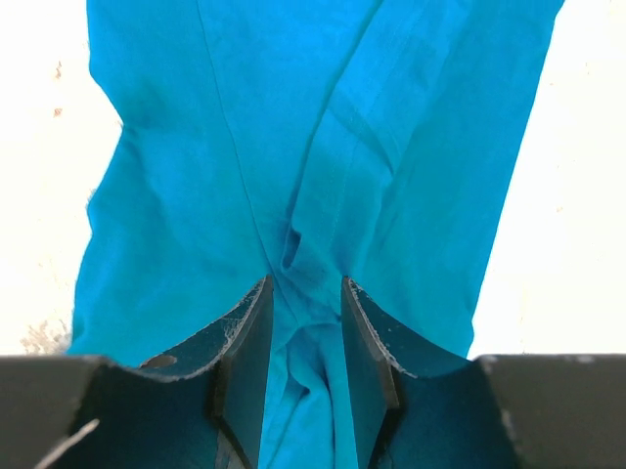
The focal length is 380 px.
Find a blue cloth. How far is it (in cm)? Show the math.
Pixel: (309, 144)
Opposite edges: (89, 217), (493, 238)
Span in pixels = sqrt((493 - 89)^2 + (238 - 217)^2) = 405 px
Actual span ≈ 20.2 cm
Distance = focal length * actual span / span in pixels = 380 * 20.2 / 405 = 19.0 cm
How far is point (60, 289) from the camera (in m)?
0.176
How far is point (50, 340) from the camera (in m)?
0.176
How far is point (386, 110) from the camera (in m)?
0.184
